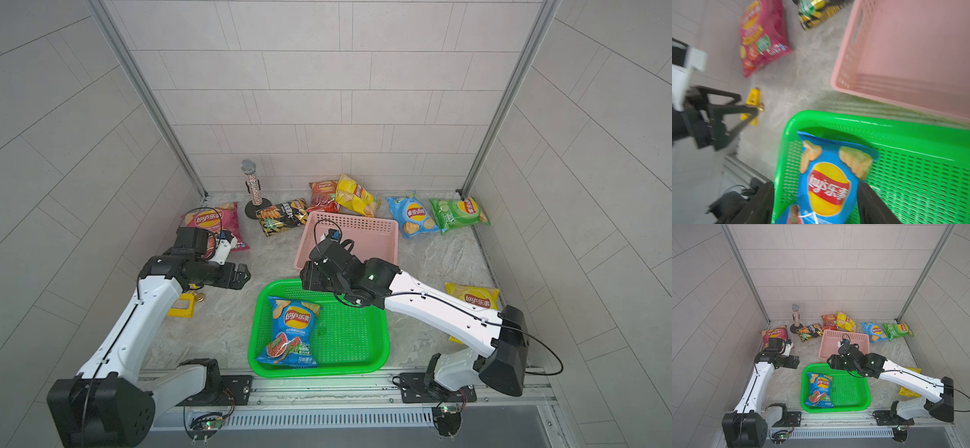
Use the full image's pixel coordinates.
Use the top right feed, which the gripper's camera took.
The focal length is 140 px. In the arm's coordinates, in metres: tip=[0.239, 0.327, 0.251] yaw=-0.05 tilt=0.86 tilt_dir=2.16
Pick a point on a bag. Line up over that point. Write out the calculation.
Bag: pixel (826, 181)
Spot straight below the gripper: (879, 154)
Offset right in the picture ~ -0.078 m
Offset up in the picture ~ -0.042 m
Picture right, in the arm's axes = (cos(yaw), sin(yaw)) = (cos(-0.05), sin(-0.05)) = (0.999, -0.050)
Picture up, in the arm's axes = (-sin(yaw), cos(yaw)) = (0.050, 0.999)
Move = offset right * picture right + offset up * picture up = -0.078 * (0.999, -0.050) + (-0.042) * (0.050, 0.999) = (-0.080, -0.038) m
New position = tip + move = (0.239, 0.327) + (-0.080, -0.038) = (0.159, 0.289) m
Length of the move = sqrt((-0.080)**2 + (-0.038)**2) = 0.089 m
Lined up already (within 0.02 m)? 0.089 >= 0.02, so no
